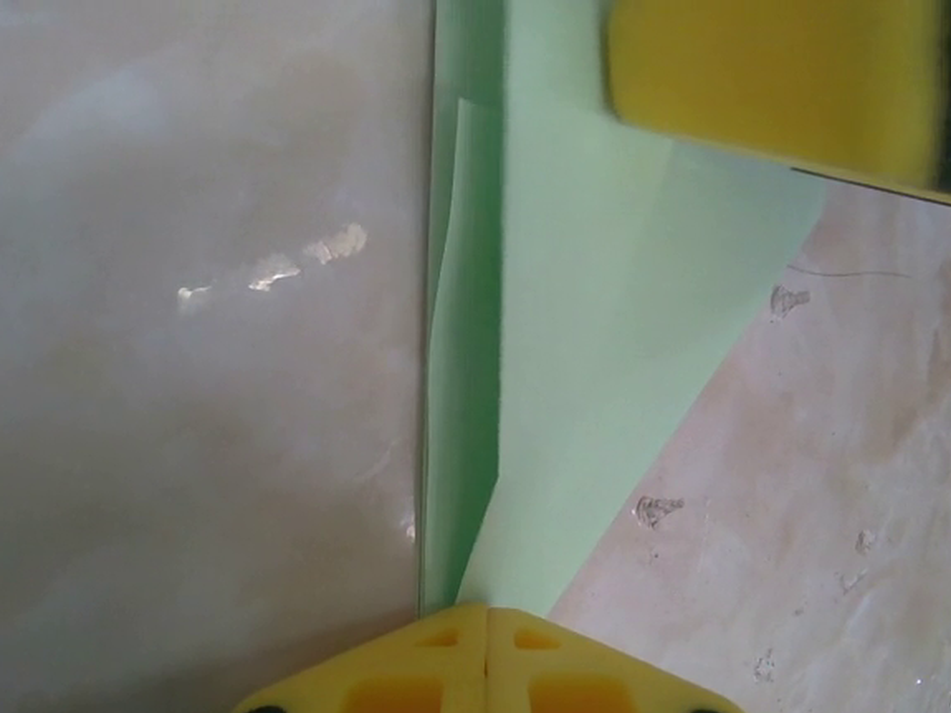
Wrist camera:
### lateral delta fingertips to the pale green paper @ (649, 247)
right 2.6 centimeters

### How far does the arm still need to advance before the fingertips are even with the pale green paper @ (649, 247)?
3.8 centimeters

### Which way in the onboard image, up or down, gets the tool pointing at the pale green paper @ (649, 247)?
up

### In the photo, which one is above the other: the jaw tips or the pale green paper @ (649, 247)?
the pale green paper @ (649, 247)

